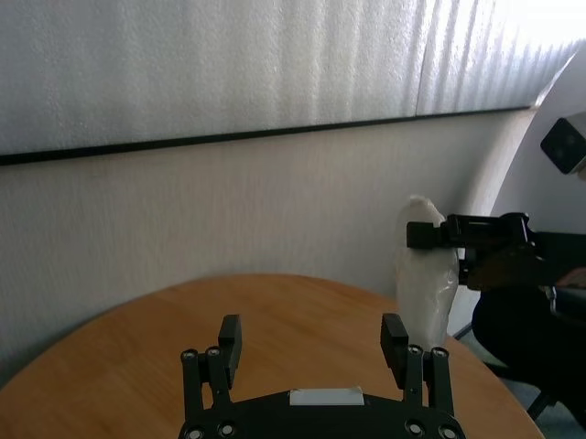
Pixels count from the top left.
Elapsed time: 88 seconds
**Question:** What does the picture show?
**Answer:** A black gripper faces a round wooden table by a pale wall, while another black gripper on the right holds a whitish, plastic-looking item.

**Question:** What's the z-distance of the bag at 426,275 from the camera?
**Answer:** 24.8 cm

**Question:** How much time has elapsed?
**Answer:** 88 seconds have elapsed.

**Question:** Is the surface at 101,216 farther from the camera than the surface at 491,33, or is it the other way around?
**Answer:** the surface at 491,33

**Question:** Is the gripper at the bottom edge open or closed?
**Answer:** It is open.

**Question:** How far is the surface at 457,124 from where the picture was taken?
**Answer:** 100.1 cm

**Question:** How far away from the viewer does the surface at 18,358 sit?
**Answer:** 49.1 cm

